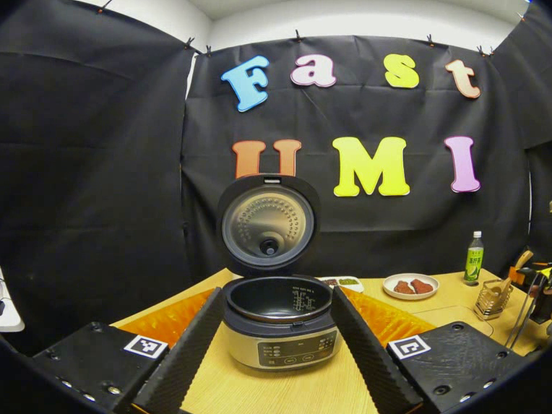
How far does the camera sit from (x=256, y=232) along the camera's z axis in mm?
491

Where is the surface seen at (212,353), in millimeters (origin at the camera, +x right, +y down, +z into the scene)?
(-129, 338, 363)

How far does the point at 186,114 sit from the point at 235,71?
362 millimetres

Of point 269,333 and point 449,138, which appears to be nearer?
point 269,333

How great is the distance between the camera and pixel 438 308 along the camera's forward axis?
45.2 cm

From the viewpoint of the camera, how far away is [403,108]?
82.0 centimetres

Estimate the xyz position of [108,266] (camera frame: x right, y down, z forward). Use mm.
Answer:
(-652, 278, 691)

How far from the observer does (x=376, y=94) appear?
84.3 cm

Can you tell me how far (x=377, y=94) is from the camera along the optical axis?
0.84 metres

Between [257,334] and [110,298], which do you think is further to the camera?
[110,298]

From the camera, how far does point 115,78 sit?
0.63 metres

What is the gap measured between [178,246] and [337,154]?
859 millimetres

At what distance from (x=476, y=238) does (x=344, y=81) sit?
3.007ft

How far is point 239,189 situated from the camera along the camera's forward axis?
0.43 metres

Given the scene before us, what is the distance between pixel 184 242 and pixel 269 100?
0.86m

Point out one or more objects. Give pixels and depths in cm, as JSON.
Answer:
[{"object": "rice cooker", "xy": [281, 323], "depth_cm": 30.5}]

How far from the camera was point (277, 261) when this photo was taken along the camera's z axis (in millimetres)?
497

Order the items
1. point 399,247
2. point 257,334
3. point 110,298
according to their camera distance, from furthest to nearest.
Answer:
1. point 399,247
2. point 110,298
3. point 257,334
